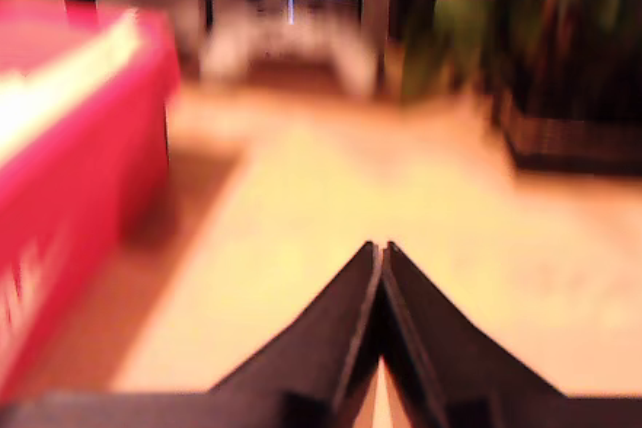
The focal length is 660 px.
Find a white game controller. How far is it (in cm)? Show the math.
Position in the image: (246, 34)
Endpoints: (209, 36), (376, 55)
Span in pixels = √((376 - 209)² + (55 - 36)²) = 168 px
True span ≈ 14.5 cm
Depth = focal length × true span / span in pixels = 660 × 14.5 / 168 = 57.0 cm
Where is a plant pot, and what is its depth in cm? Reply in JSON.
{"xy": [617, 147], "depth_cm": 44.4}
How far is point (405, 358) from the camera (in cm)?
9.5
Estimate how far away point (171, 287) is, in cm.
35.7
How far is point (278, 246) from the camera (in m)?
0.390
